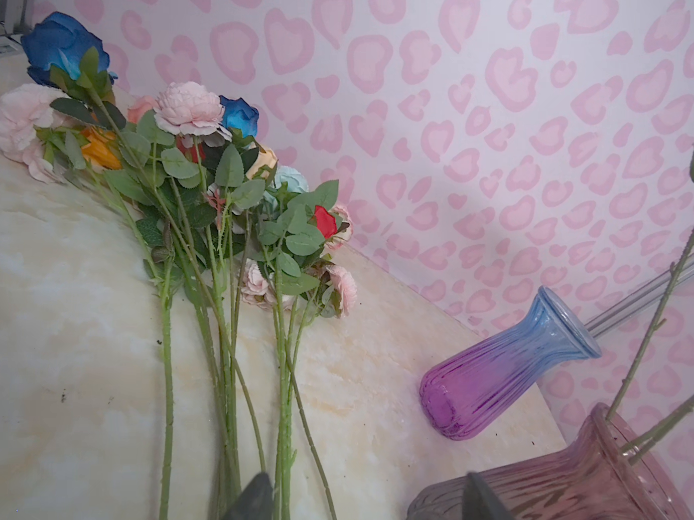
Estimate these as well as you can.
How far must I translate sideways so my jaws align with the pink peony at (191, 110)? Use cm. Roughly is fine.

17 left

How far must I translate sideways so my jaws align with the pink-grey vase at (583, 499)? Use cm. Roughly is fine.

16 right

Straight-line distance, gripper fingertips to the pink rose at (342, 280)? Use cm. Roughly is fine. Number only.

36

If the hand keeps moving straight where it points, how far until the fingertips are level with the pink-grey vase at (583, 499)? Use cm. Roughly is fine. Number only.

9

